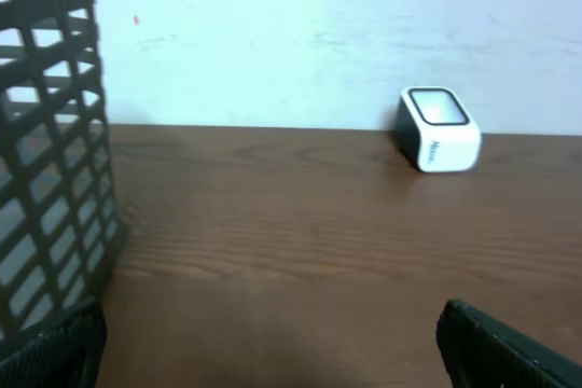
> How far should the jaws open to grab the white box-shaped scanner (cm)? Digits only.
11.7
> The white box-shaped scanner — depth (cm)? Digits only.
46.8
